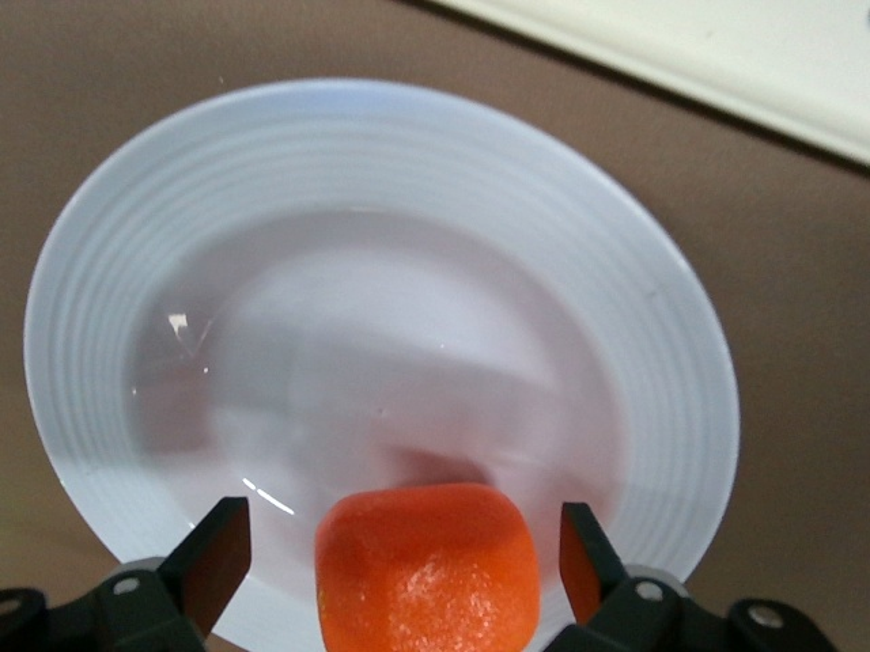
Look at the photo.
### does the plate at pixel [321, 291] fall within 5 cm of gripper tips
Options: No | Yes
No

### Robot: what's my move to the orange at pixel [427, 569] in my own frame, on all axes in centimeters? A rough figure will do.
1 cm right, 0 cm down and 2 cm back.

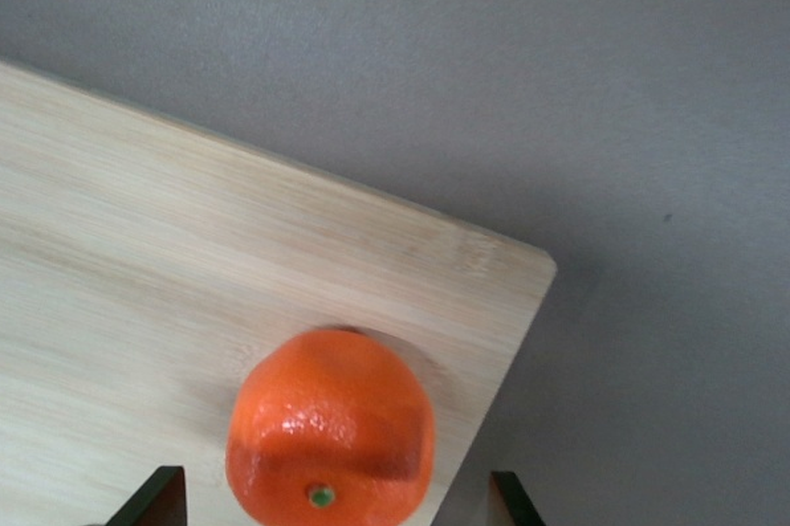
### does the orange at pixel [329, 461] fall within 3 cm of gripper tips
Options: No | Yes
Yes

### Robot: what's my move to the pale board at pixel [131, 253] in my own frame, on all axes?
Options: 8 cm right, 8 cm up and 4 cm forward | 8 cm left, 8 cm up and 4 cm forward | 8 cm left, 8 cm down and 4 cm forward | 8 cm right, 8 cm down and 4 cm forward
8 cm left, 8 cm up and 4 cm forward

